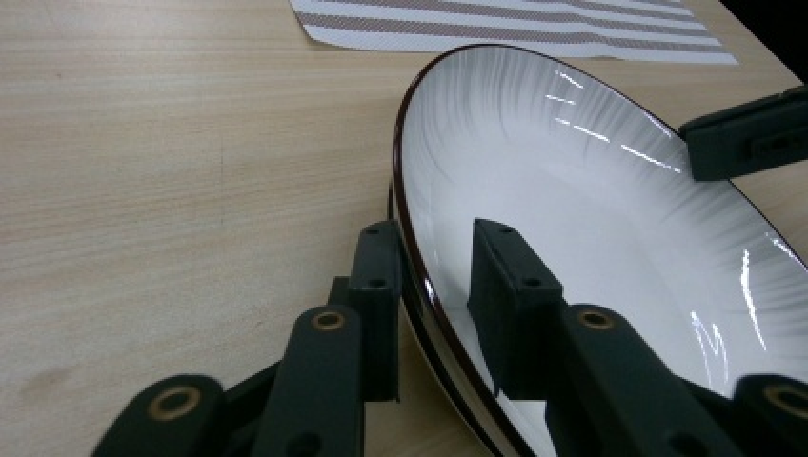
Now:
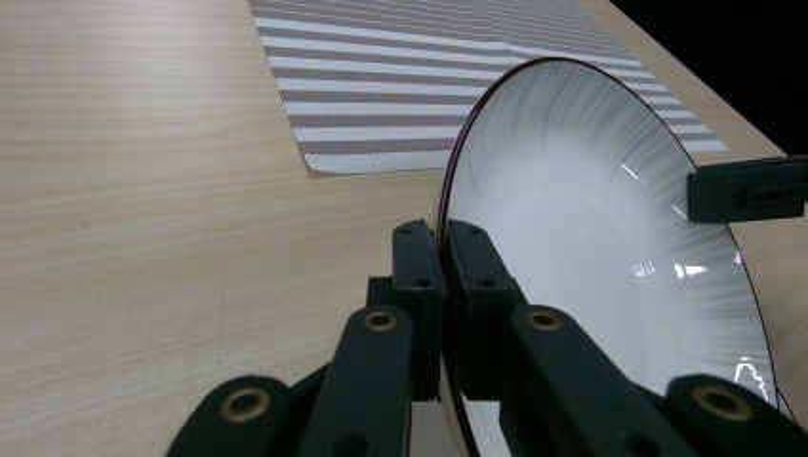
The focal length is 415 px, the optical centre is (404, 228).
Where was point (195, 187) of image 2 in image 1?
[183, 47]
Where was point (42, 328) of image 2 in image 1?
[21, 174]
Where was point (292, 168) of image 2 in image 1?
[291, 38]
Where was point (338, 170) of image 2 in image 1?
[340, 44]
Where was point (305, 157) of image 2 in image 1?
[305, 27]
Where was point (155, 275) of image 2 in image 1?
[145, 131]
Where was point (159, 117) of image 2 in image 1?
out of view
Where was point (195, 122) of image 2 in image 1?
out of view
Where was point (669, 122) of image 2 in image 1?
[682, 32]
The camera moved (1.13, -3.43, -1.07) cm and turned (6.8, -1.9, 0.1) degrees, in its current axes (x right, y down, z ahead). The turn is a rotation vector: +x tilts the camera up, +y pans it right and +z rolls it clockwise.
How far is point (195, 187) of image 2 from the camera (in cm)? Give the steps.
Same point in image 1: (183, 47)
Lens distortion: small
Without the rotation = (183, 47) rotated by (-6.8, 1.9, -0.1) degrees = (209, 106)
Shift in y = 106 − 187 = -81 px
Pixels from centre = 106 − 228 = -122 px
Depth = (focal length × move down − pixels from centre × move ahead) ÷ shift = (415 × (-3.43) − (-122) × (-1.07)) ÷ (-81) = (-1423.45 − 130.54) ÷ (-81) = -1553.99 ÷ (-81) = 19.2 cm
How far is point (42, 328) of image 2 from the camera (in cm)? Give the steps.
Same point in image 1: (21, 174)
Lens distortion: small
Without the rotation = (21, 174) rotated by (-6.8, 1.9, -0.1) degrees = (49, 225)
Shift in y = 225 − 328 = -103 px
Pixels from centre = 225 − 228 = -3 px
Depth = (focal length × move down − pixels from centre × move ahead) ÷ shift = (415 × (-3.43) − (-3) × (-1.07)) ÷ (-103) = (-1423.45 − 3.21) ÷ (-103) = -1426.66 ÷ (-103) = 13.9 cm
